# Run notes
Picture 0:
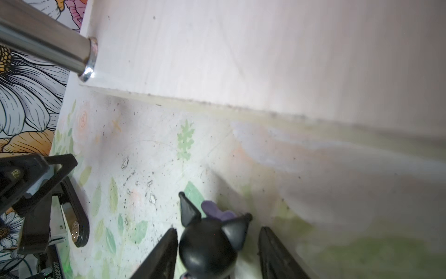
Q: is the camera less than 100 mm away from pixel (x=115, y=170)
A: No
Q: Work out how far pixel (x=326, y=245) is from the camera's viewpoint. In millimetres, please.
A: 81 mm
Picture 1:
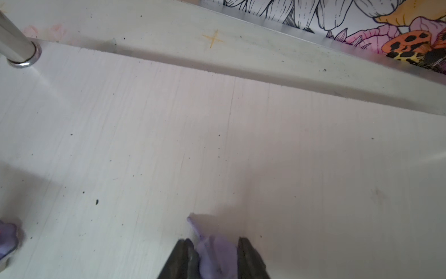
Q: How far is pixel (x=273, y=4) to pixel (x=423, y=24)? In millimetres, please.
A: 212 mm
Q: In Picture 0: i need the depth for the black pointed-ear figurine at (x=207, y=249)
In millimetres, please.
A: 86 mm
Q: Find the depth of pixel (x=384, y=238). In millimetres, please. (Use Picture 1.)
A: 163 mm
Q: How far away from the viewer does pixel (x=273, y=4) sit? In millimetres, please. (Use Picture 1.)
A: 322 mm
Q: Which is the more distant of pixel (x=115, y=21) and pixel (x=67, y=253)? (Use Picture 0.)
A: Pixel (x=67, y=253)
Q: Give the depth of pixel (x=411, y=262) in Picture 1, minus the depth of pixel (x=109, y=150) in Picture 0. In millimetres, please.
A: -66 mm
